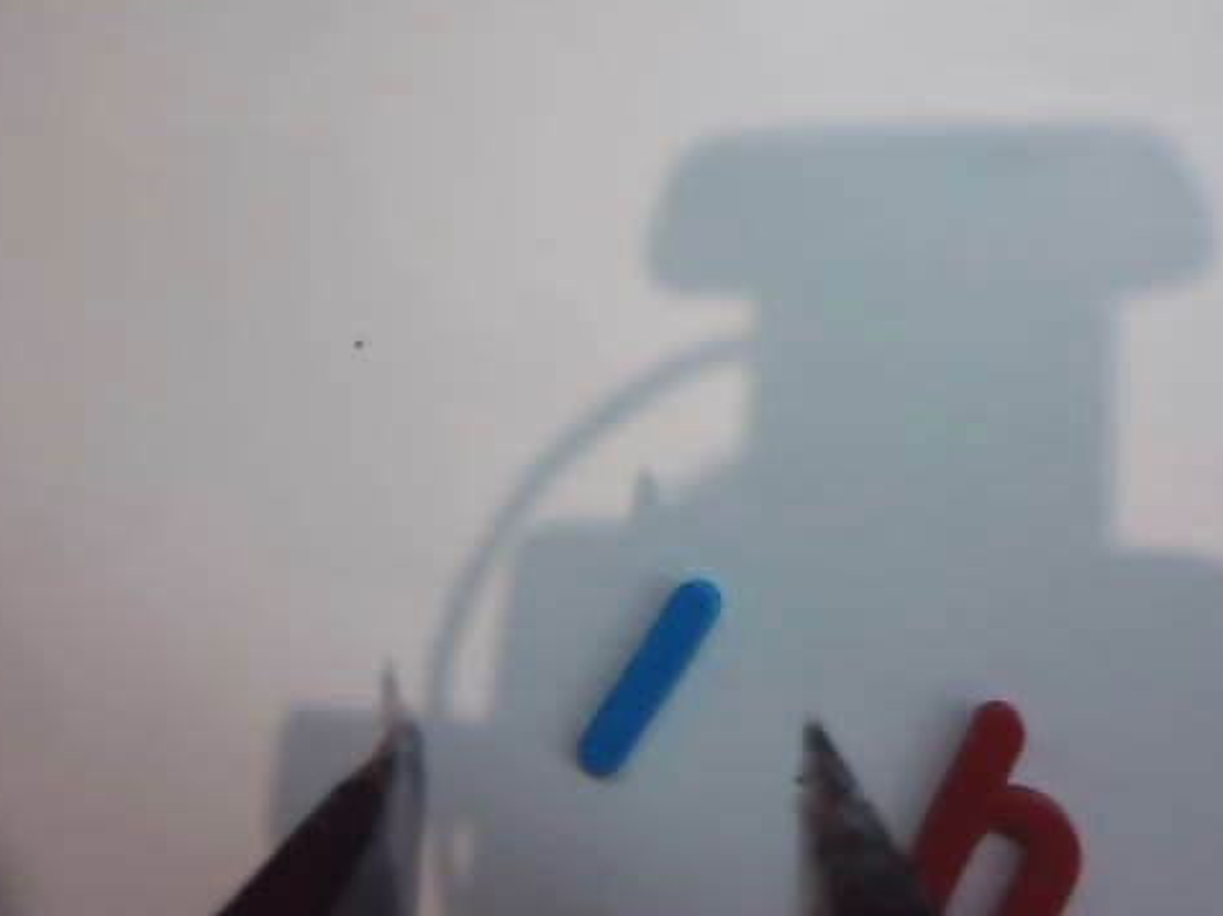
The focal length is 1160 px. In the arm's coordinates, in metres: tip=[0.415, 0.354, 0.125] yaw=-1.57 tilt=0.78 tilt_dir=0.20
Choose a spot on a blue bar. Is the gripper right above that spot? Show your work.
Blue bar: at (647, 678)
Going straight down, the gripper lands at: (765, 659)
Error right in the image ≈ -0.017 m
Error up in the image ≈ -0.003 m
Image right, in the arm's axes = (cos(yaw), sin(yaw)) = (cos(-1.57), sin(-1.57)) = (0.001, -1.000)
Image up, in the arm's axes = (-sin(yaw), cos(yaw)) = (1.000, 0.001)
Move = error right × image right + error up × image up = -0.017 × (0.001, -1.000) + (-0.003) × (1.000, 0.001) = (-0.003, 0.017) m
Goal = tip + move = (0.415, 0.354) + (-0.003, 0.017) = (0.412, 0.371) m
Distance to move = √((-0.003)² + 0.017²) = 0.017 m
Lined up (within 0.02 m)? 0.017 < 0.02, so yes
